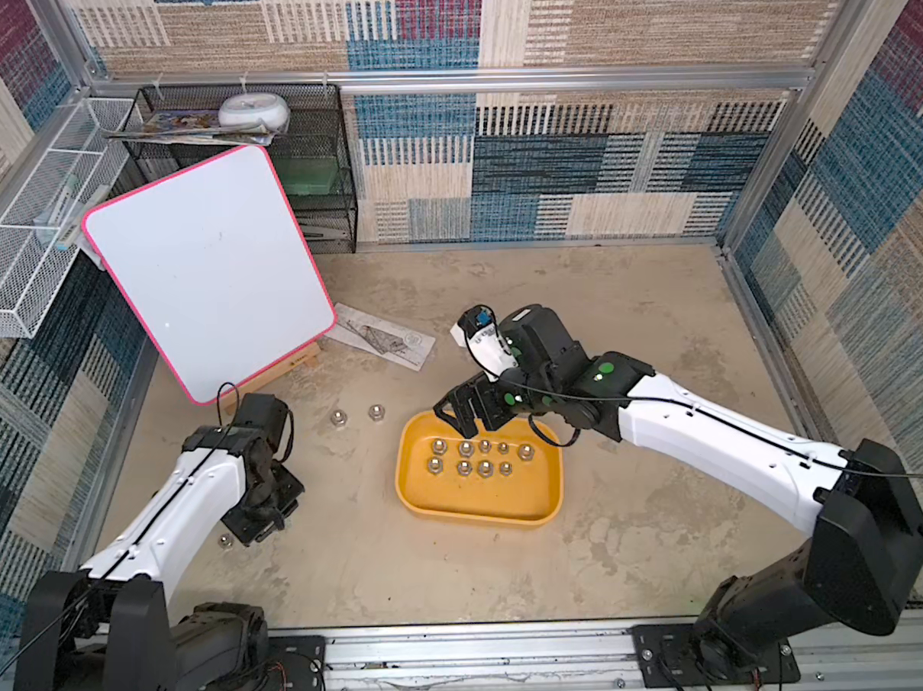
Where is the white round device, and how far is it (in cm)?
(263, 111), 90.2 cm
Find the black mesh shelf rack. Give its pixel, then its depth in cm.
(182, 129), 92.7 cm
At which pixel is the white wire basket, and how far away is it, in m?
(4, 290), 0.712 m
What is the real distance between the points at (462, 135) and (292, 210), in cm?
34.9
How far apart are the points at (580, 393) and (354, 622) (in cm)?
47.8
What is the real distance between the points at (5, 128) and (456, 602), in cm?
89.1
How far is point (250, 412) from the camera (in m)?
0.713
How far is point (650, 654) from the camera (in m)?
0.750
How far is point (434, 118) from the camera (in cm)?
103.8
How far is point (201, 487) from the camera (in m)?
0.545
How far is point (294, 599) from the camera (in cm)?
80.4
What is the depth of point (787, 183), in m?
1.069
